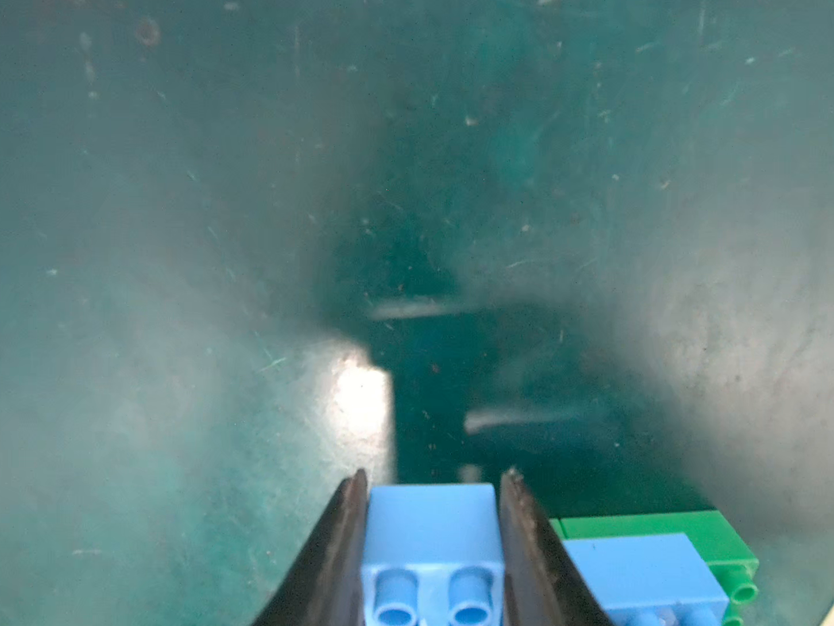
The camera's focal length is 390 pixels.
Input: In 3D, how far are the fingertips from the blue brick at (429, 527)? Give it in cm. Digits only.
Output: 0.8
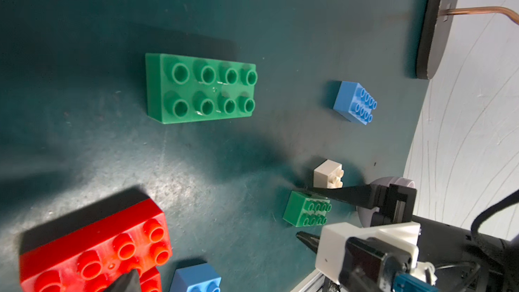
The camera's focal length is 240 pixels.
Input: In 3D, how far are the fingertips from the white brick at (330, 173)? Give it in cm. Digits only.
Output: 20.2
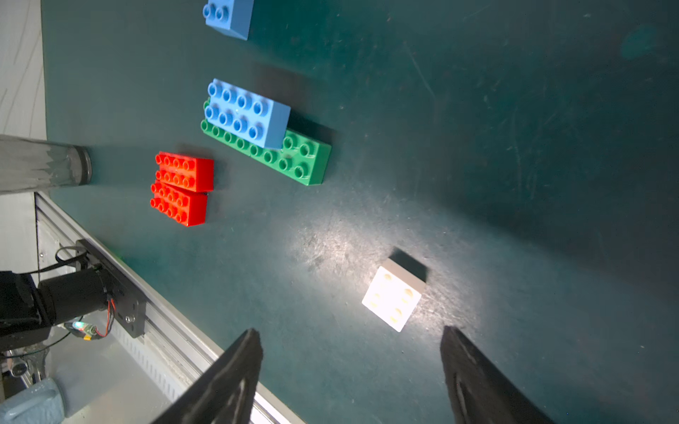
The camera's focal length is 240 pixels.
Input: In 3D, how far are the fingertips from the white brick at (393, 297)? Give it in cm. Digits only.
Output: 7.8
